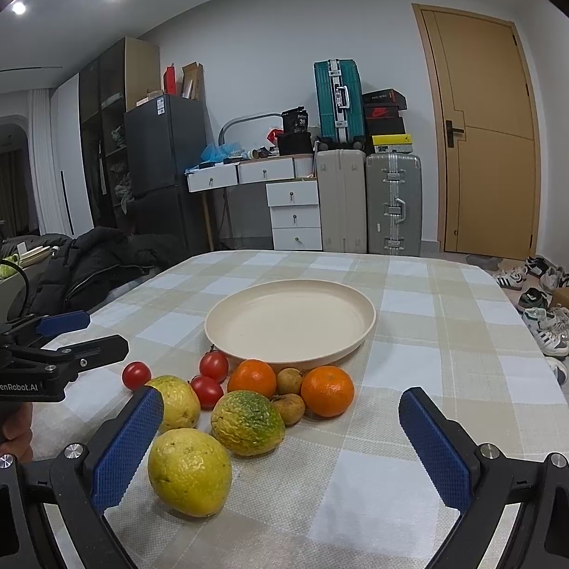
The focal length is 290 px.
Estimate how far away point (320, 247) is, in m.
2.224
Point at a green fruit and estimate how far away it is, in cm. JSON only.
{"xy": [245, 423], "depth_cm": 21.1}
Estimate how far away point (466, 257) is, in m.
2.447
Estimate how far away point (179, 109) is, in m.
2.285
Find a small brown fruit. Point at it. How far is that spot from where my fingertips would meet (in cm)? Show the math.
Where the fingertips would meet: pixel (283, 389), depth ≈ 12.9 cm
Small brown fruit: pixel (290, 406), depth ≈ 25.3 cm
Forward = object depth - fingertip depth = 25.3 - 12.9 = 12.4 cm
Right of the fingertips ≈ 0.7 cm
Down from the fingertips ≈ 5.2 cm
Straight-line distance = sqrt(forward^2 + right^2 + down^2) = sqrt(12.4^2 + 0.7^2 + 5.2^2) = 13.5 cm
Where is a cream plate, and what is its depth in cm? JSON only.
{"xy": [292, 322], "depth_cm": 44.1}
